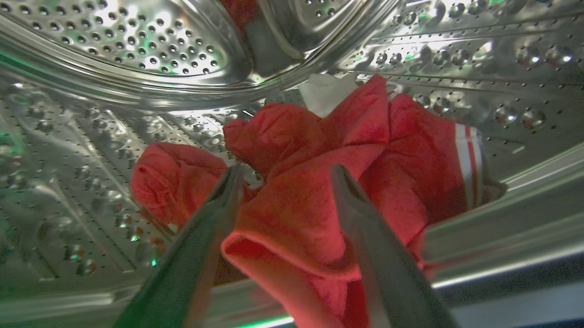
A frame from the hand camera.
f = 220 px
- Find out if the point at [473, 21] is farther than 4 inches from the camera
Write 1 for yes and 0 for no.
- 1
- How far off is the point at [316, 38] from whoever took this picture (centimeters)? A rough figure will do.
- 32 centimeters
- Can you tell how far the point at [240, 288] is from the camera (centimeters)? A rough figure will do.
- 12 centimeters
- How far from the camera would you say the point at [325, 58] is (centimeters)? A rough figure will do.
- 33 centimeters
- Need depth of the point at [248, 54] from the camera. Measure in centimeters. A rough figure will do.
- 32 centimeters
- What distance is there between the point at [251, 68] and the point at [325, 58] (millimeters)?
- 111 millimeters
